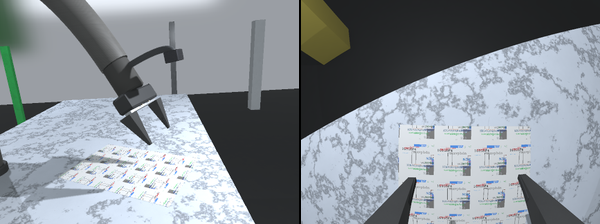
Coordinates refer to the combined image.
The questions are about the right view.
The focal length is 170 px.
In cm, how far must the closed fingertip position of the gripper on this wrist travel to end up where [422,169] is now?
11.6

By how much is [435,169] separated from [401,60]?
0.998 meters

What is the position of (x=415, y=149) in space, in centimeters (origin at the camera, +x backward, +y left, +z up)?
(-25.4, 5.4, -5.8)

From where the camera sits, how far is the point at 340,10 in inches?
48.14

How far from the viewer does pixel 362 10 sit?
119.8cm

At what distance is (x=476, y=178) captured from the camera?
0.243 meters

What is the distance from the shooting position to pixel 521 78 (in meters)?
0.267

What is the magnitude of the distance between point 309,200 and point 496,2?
5.141ft

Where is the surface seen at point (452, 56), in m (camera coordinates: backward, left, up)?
(-1.076, -0.009, 0.363)

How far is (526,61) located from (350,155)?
351mm

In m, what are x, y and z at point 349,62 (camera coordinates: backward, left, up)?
(-1.108, 0.776, 0.379)

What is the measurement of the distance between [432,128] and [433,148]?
30 millimetres

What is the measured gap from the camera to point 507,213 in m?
0.231

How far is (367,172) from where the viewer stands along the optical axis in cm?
25.0

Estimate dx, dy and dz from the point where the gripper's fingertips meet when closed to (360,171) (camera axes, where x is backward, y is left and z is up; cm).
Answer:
(-9.9, 17.1, -3.8)

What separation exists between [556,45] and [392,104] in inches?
12.94

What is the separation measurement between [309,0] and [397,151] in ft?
3.601

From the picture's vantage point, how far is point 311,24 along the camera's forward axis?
72.0 cm

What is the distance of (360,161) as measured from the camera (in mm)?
253

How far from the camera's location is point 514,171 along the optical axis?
242mm
